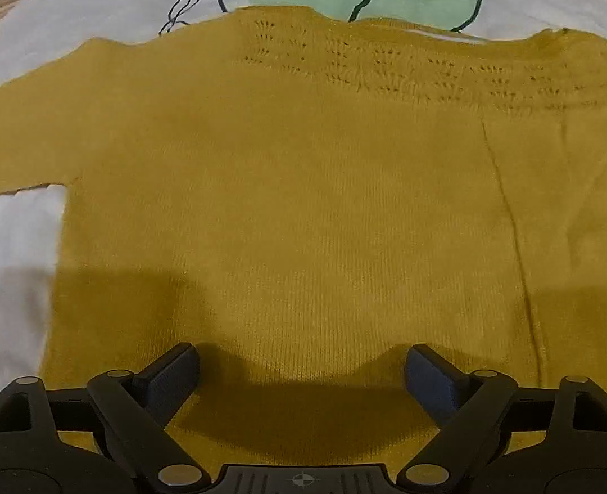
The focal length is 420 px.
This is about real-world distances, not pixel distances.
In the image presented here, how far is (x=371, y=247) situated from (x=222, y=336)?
6.7 cm

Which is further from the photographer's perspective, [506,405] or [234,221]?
[234,221]

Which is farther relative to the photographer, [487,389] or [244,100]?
[244,100]

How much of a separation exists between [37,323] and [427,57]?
24.7 cm

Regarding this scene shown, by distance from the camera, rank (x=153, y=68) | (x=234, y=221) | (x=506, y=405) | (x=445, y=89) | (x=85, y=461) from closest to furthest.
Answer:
(x=85, y=461) → (x=506, y=405) → (x=234, y=221) → (x=445, y=89) → (x=153, y=68)

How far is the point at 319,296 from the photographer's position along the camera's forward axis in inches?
6.06

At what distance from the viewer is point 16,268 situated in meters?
0.166

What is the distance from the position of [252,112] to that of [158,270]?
95 mm

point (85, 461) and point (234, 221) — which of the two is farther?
point (234, 221)

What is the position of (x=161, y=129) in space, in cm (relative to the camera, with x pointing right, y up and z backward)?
(-7.3, 6.1, -20.2)

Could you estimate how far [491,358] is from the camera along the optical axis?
13.7cm

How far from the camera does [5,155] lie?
206 mm

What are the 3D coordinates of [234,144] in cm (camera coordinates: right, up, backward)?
(-3.3, 4.9, -19.4)

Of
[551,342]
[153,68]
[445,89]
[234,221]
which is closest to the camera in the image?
[551,342]

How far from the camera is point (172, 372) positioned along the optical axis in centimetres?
11.4

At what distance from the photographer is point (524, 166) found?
18.0 cm

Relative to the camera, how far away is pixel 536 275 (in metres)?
0.153

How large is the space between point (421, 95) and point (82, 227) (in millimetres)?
181

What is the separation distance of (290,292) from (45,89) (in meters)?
0.233

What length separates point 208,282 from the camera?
0.158 meters

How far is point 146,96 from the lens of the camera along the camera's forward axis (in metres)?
0.218

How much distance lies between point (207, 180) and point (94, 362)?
3.63 inches

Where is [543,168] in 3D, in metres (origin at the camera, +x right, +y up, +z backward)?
(0.118, 0.039, -0.179)
